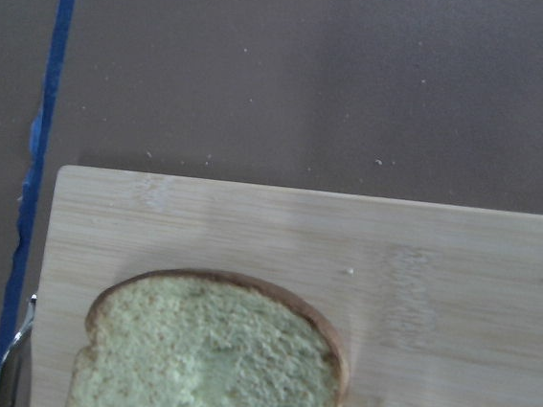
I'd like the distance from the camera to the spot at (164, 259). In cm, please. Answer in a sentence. The distance from the camera to the spot at (164, 259) is 19.4 centimeters.
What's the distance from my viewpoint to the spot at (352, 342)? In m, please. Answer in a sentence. The spot at (352, 342) is at a depth of 0.171 meters.
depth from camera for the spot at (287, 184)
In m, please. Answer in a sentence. The camera sees the spot at (287, 184) at a depth of 0.199 meters.
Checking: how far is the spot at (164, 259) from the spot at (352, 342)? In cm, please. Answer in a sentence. Measured in 3D, the distance from the spot at (164, 259) to the spot at (352, 342) is 8.7 centimeters.
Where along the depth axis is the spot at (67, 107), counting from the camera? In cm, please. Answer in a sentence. Relative to the camera, the spot at (67, 107) sits at a depth of 23.4 centimeters.
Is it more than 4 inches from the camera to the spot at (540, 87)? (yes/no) yes
